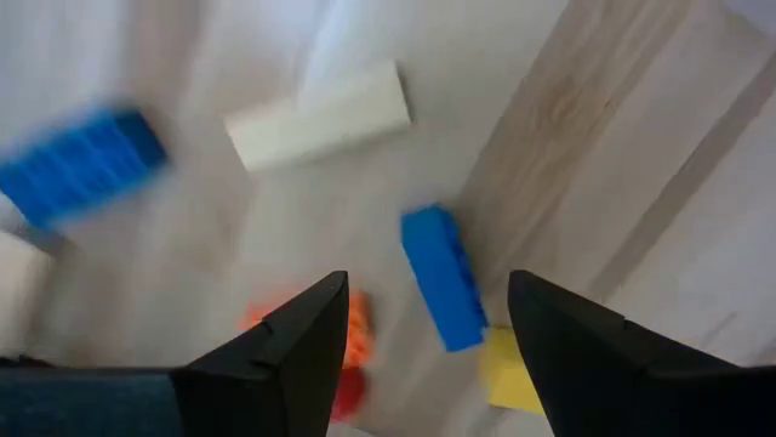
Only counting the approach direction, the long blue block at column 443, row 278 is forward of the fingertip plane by 2.2 inches.
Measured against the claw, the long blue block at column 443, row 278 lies right.
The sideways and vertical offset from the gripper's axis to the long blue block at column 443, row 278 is 0.5 inches to the right and 1.0 inches down.
